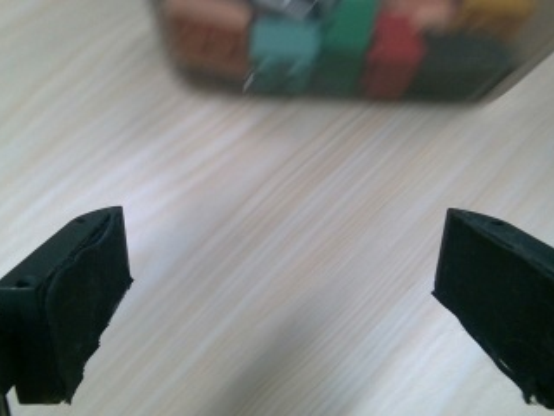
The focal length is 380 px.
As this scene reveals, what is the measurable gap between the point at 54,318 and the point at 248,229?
0.122m

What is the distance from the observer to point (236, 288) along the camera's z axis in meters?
0.168

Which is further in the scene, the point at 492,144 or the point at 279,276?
the point at 492,144

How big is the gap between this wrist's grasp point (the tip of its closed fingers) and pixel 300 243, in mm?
67

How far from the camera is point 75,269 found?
0.068m

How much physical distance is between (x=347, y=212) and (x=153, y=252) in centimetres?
9.6

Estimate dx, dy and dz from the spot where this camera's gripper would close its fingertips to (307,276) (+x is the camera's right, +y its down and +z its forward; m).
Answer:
(0.013, 0.024, 0.060)

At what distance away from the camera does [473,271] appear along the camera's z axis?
0.085 meters

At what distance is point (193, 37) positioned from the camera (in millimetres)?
171

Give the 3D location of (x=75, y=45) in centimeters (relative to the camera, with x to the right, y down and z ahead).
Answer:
(-12.4, -10.0, 22.1)

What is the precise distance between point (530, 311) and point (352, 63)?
0.146 m

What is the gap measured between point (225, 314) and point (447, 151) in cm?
14.6

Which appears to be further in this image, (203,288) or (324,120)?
(324,120)

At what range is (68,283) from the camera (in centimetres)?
6.6

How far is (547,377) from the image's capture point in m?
0.068

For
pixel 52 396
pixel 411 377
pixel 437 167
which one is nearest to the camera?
pixel 52 396

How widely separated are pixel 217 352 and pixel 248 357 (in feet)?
0.043

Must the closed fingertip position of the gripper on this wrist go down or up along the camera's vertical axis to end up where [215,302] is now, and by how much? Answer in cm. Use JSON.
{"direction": "down", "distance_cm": 3.4}

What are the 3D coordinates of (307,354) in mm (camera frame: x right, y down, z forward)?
(13, 62, 159)

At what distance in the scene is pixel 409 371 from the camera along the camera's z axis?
16.0 centimetres

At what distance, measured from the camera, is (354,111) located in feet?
0.709

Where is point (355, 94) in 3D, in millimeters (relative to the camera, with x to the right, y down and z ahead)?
(43, -62, 210)

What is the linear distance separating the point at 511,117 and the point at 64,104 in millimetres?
254

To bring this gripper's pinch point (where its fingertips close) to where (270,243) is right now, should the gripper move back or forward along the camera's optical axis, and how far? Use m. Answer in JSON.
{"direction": "forward", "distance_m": 0.065}

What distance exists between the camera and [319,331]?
0.164 meters

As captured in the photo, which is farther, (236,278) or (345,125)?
(345,125)

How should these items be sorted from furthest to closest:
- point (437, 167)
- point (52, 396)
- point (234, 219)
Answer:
point (437, 167) > point (234, 219) > point (52, 396)
